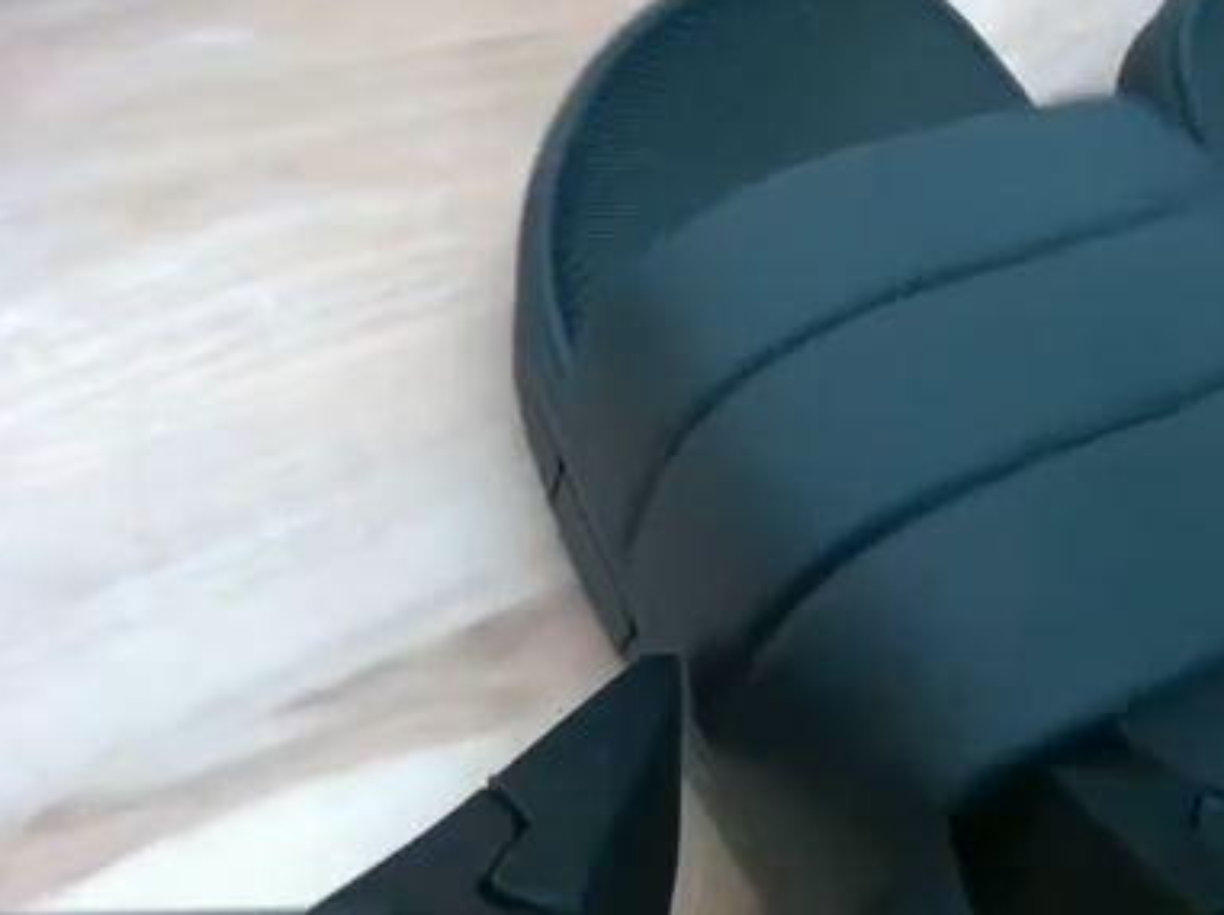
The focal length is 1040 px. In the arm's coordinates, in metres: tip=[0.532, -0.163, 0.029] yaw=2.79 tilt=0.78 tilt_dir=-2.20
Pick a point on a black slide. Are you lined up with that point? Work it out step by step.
Black slide: at (975, 489)
Where the gripper would land if it went straight down: (821, 710)
Gap right in the picture ~ 0.007 m
Gap up in the picture ~ 0.016 m
Picture right, in the arm's axes = (cos(yaw), sin(yaw)) = (cos(2.79), sin(2.79)) = (-0.939, 0.344)
Picture up, in the arm's axes = (-sin(yaw), cos(yaw)) = (-0.344, -0.939)
Move = gap right * picture right + gap up * picture up = 0.007 * (-0.939, 0.344) + 0.016 * (-0.344, -0.939) = (-0.012, -0.013) m
New position = tip + move = (0.532, -0.163) + (-0.012, -0.013) = (0.520, -0.176) m
Distance to move = sqrt((-0.012)**2 + (-0.013)**2) = 0.018 m
Lined up (within 0.02 m)? 0.018 < 0.02, so yes
